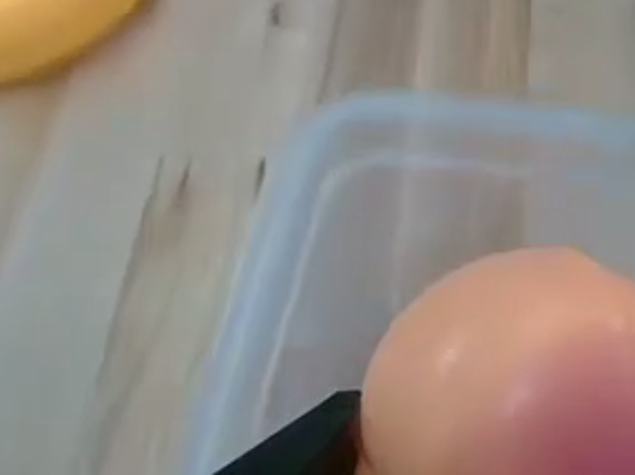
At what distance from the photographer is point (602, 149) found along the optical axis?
17.2cm

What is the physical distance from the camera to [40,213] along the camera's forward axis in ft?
0.896

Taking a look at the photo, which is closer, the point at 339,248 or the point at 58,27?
the point at 339,248

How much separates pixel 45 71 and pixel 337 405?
0.812ft

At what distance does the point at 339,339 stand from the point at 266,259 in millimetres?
68

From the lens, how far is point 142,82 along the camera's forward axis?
0.978ft

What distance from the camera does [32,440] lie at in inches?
9.02

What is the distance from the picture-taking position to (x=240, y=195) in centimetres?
26.3

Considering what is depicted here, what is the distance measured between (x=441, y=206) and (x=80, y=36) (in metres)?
0.153

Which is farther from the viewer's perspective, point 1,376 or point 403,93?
point 403,93

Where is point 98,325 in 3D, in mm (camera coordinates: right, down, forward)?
(-68, 29, 246)

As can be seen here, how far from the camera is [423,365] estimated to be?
7.9cm

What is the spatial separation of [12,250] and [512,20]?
0.665 ft

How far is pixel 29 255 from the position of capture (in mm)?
264

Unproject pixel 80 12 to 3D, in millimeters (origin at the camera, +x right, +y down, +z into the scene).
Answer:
(-84, -82, 294)

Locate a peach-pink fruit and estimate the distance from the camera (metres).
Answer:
(552, 451), 0.070 metres

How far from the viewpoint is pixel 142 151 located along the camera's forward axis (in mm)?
280

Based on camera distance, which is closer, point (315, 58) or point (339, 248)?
point (339, 248)
